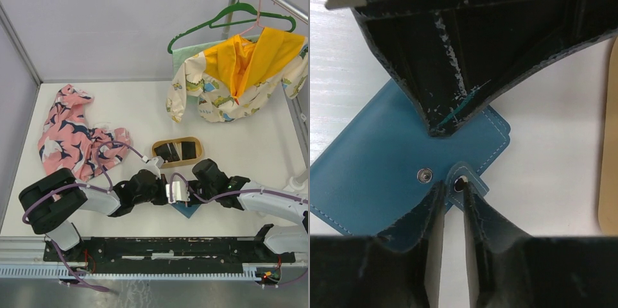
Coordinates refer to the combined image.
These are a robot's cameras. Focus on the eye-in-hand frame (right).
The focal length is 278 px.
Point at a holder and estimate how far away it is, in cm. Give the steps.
Position in the image: (372, 180)
Edge pixels: (355, 117), (451, 205)
Apparent size = sqrt((451 - 355)^2 + (205 - 117)^2) = 130 px
Actual size: about 7.2 cm
Depth = focal length * actual size / apparent size = 278 * 7.2 / 130 = 15.4 cm
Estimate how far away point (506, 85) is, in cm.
10.4
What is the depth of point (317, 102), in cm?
14.3
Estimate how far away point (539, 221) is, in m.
0.209
